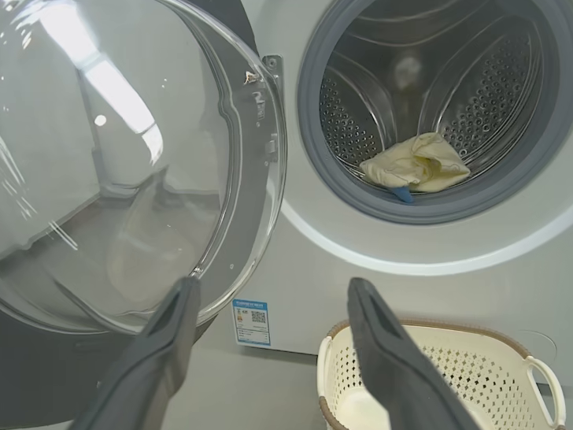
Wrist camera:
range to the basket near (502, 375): 57.3 centimetres
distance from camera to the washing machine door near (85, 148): 27.9 centimetres
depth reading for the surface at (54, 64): 25.3 centimetres
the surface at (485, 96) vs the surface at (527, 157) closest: The surface at (527, 157)
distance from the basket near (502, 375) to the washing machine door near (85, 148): 62.7 centimetres
